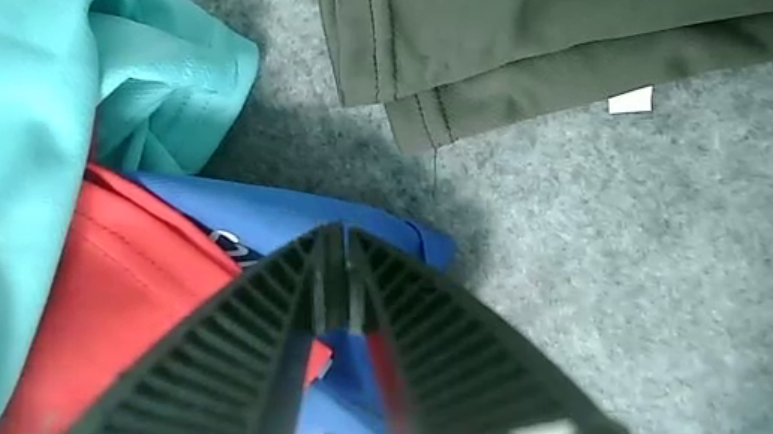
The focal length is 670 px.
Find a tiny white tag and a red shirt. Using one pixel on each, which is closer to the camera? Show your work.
Tiny white tag: pixel (631, 99), depth ≈ 22.7 cm
Red shirt: pixel (117, 321), depth ≈ 19.3 cm
Depths: 19.3 < 22.7
Answer: red shirt
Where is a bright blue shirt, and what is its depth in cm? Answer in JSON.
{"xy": [268, 213], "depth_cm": 20.4}
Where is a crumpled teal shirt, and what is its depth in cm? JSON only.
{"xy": [44, 111], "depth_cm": 17.2}
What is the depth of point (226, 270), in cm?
20.1
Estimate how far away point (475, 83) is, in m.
0.233
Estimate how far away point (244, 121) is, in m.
0.247
